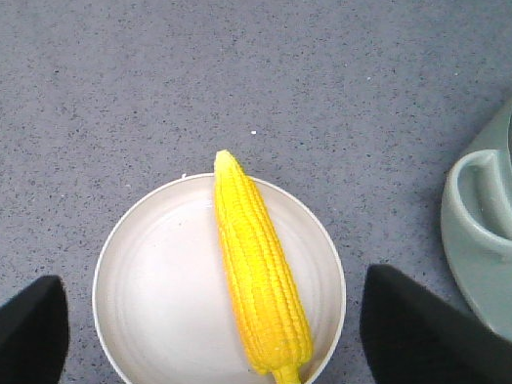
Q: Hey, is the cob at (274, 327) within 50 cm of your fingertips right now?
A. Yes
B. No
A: A. Yes
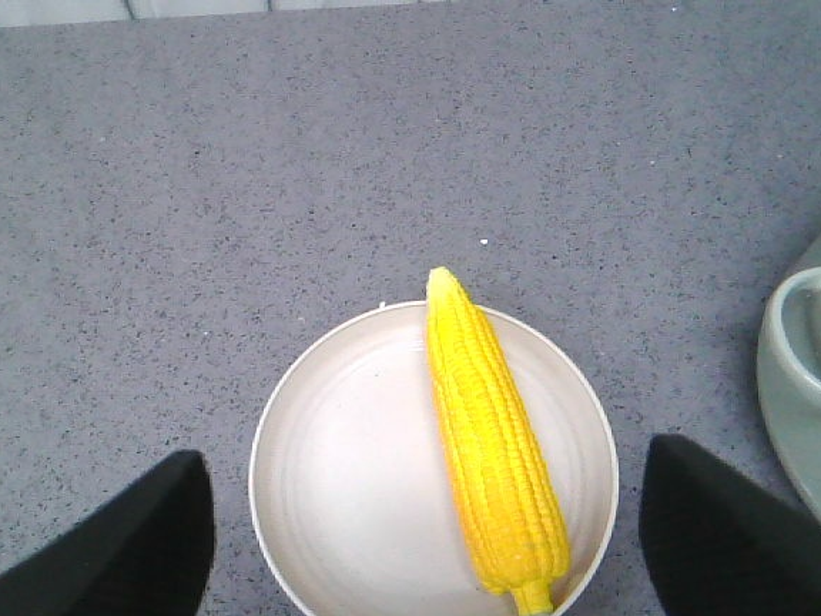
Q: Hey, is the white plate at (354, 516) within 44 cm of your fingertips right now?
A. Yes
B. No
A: A. Yes
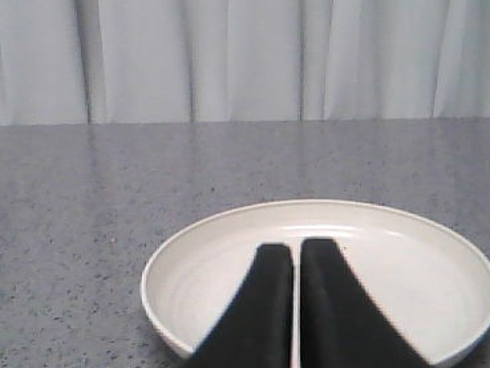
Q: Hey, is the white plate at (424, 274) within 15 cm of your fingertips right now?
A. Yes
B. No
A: B. No
